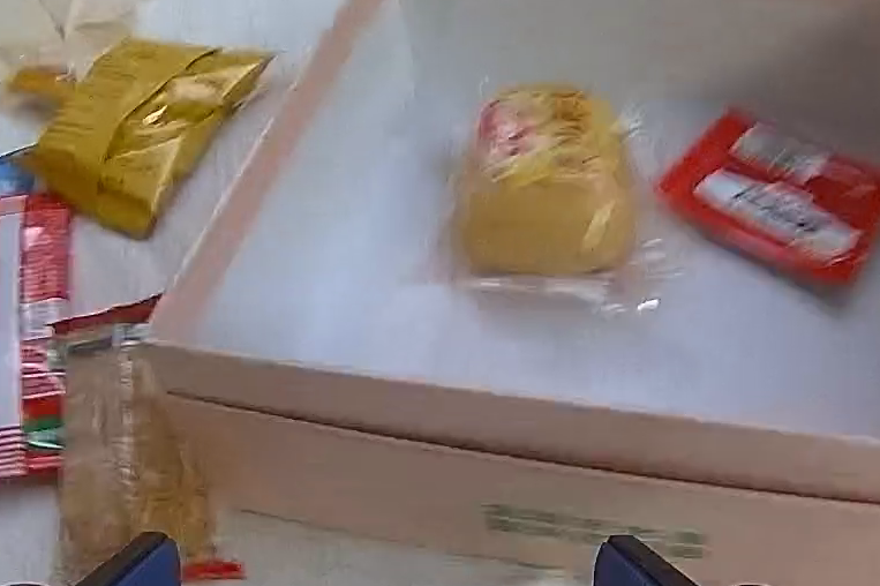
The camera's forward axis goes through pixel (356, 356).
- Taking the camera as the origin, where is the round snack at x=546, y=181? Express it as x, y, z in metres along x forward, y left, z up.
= 0.251, -0.049, 0.049
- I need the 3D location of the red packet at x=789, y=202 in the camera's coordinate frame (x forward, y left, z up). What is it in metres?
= 0.261, -0.135, 0.047
